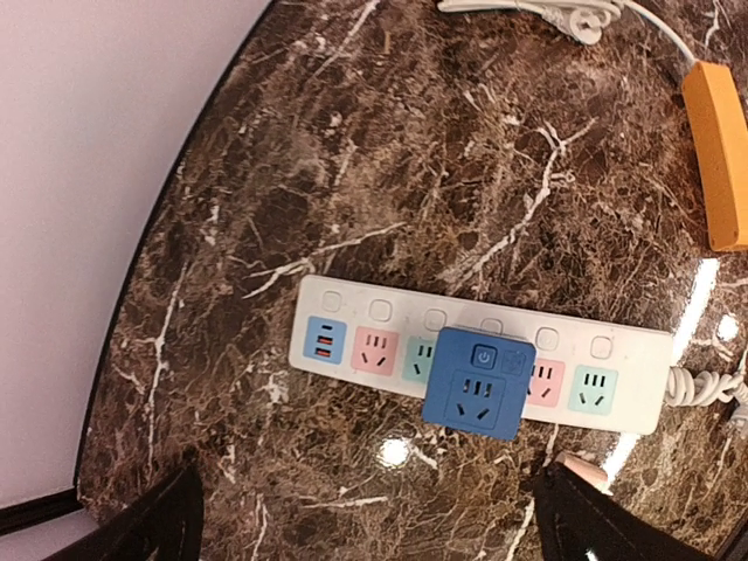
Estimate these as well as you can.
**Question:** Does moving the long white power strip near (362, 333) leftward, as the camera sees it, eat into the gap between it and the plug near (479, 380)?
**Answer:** no

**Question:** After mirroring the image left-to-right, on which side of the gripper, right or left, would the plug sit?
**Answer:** left

